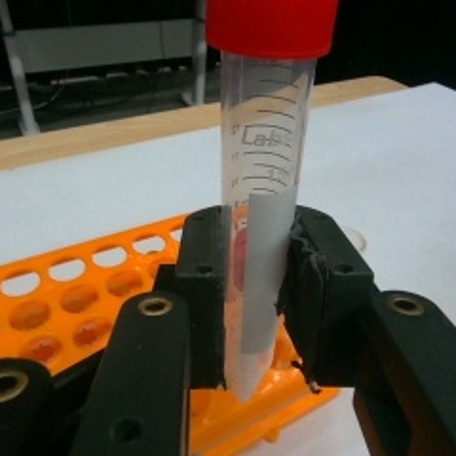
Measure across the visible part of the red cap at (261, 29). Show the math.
Real span ≈ 1.9 cm
Endpoints: (206, 29), (331, 29)
Apparent span = 331 - 206 = 125 px
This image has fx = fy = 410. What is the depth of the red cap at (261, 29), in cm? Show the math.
Depth = focal length · real span / apparent span = 410 · 1.9 / 125 = 6.2 cm
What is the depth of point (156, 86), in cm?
214.5
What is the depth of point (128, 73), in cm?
219.7
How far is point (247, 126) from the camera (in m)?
0.068
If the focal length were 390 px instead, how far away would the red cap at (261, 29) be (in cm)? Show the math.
Depth = focal length · real span / apparent span = 390 · 1.9 / 125 = 5.9 cm
